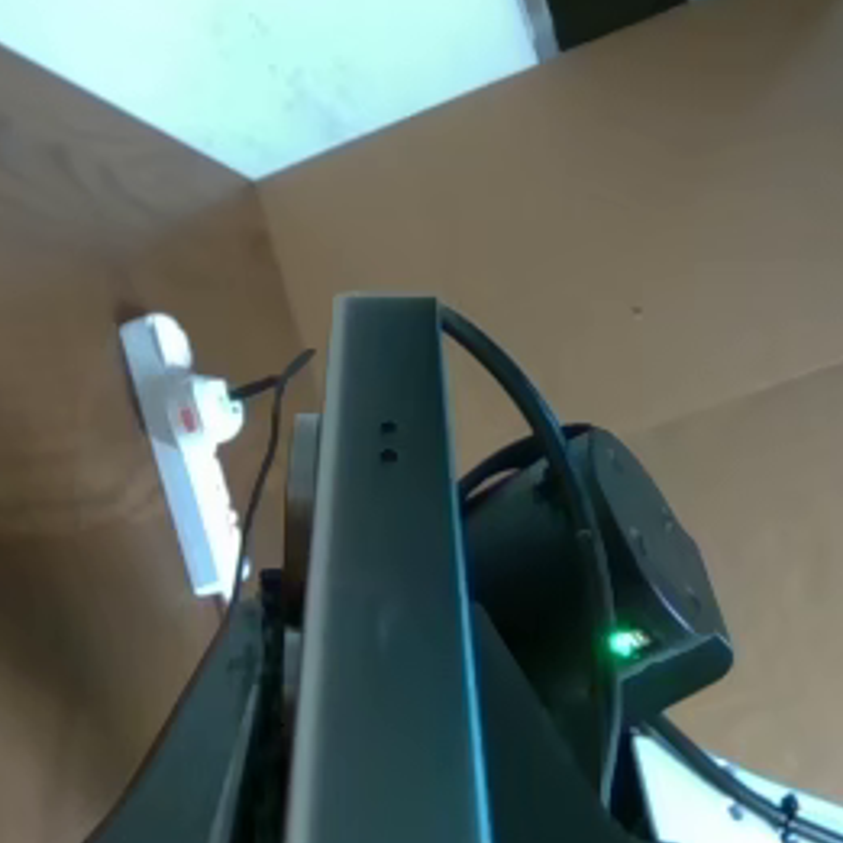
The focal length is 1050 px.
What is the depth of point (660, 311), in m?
1.07
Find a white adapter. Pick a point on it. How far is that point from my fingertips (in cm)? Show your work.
Where the fingertips would meet: pixel (380, 656), depth ≈ 9.5 cm
White adapter: pixel (185, 402), depth ≈ 74.1 cm
Ahead = object depth − fingertip depth = 74.1 − 9.5 = 64.6 cm
Right of the fingertips ≈ -14.4 cm
Down from the fingertips ≈ 4.9 cm
Distance = √(ahead² + right² + down²) = √(64.6² + (-14.4)² + 4.9²) = 66.4 cm
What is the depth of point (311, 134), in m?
1.15
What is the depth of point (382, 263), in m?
1.17
